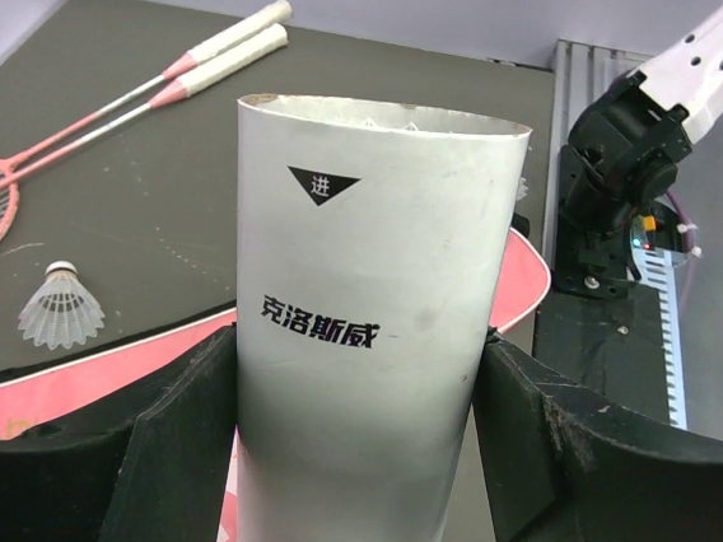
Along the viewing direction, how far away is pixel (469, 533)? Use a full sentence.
The z-distance from the camera to pixel (469, 533) is 36.7cm.
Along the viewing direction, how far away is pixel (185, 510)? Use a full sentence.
The z-distance from the camera to pixel (185, 510) is 9.3cm.
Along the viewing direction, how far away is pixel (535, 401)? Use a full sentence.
The z-distance from the camera to pixel (535, 401) is 9.1cm.
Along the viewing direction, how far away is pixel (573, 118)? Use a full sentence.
The z-distance from the camera to pixel (573, 118) is 61.3cm.
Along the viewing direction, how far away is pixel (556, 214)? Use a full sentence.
The z-distance from the camera to pixel (556, 214) is 52.3cm.
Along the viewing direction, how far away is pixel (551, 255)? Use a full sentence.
The z-distance from the camera to pixel (551, 255) is 50.2cm.
